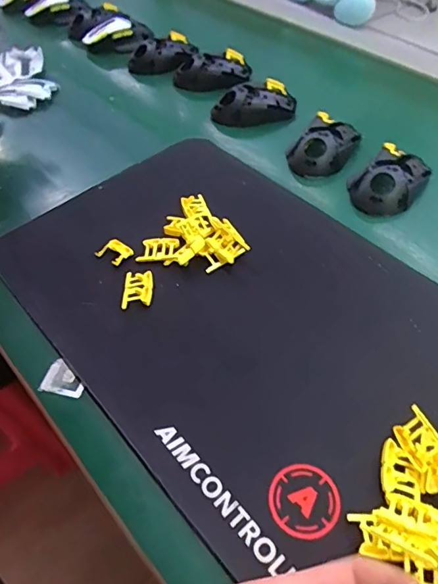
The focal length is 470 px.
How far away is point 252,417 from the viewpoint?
0.507 m

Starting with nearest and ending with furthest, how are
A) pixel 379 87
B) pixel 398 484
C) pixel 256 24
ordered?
pixel 398 484, pixel 379 87, pixel 256 24

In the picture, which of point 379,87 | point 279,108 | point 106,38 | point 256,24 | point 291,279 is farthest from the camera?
point 256,24

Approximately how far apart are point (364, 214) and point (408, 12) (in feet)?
1.996

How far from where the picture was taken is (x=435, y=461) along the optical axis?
0.319 metres

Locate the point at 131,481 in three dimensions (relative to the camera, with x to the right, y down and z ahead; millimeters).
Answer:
(-67, 144, 357)

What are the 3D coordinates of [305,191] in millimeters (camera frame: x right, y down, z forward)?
(107, -124, 577)

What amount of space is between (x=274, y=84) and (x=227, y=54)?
0.123 meters

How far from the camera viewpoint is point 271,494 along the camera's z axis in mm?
325

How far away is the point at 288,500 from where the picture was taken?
322 millimetres

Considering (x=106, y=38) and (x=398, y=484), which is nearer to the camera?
(x=398, y=484)

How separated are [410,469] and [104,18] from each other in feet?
3.043

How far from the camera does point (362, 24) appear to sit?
2.858 ft

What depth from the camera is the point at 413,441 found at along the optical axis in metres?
0.328

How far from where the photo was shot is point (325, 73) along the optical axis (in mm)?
908

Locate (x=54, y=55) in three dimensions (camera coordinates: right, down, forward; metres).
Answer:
(-0.280, -0.402, 0.793)

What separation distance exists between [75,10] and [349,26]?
53.1 centimetres

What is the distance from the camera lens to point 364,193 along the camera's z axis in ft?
1.736

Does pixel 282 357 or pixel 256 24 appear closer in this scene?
pixel 282 357

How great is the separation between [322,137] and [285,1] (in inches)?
25.00

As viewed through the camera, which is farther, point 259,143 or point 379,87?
point 379,87

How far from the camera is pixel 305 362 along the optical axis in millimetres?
529

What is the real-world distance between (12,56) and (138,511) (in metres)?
0.793
